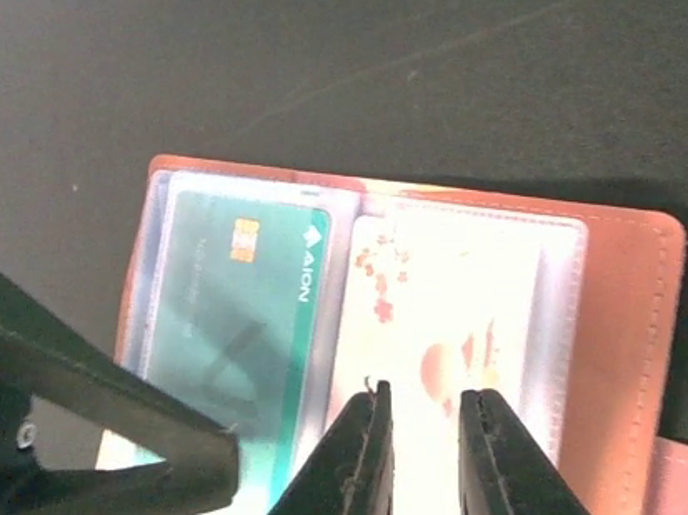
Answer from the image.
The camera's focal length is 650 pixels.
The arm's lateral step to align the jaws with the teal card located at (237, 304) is 48 mm to the left.
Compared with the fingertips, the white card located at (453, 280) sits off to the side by 6 mm to the right.
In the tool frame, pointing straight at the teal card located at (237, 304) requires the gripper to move down.
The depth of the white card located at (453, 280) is 138 mm.
